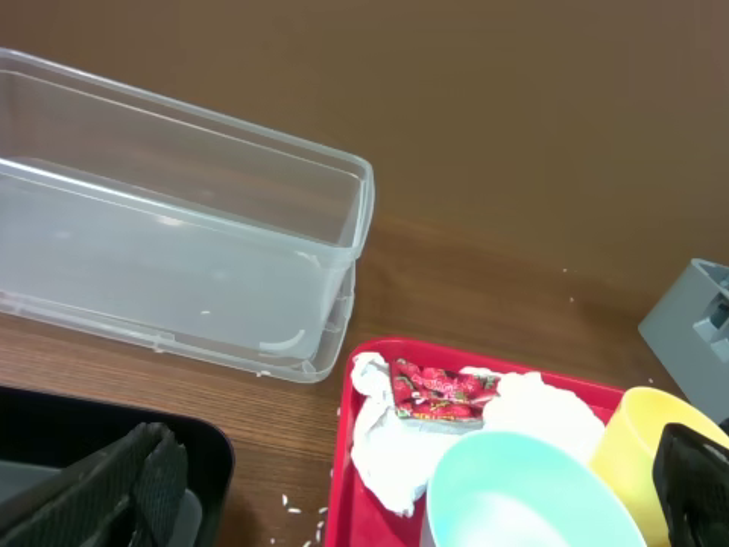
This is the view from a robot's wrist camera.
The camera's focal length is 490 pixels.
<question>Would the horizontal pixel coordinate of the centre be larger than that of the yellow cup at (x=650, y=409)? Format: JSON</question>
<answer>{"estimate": "no"}</answer>
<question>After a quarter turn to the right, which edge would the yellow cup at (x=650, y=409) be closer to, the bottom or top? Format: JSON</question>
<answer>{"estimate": "bottom"}</answer>
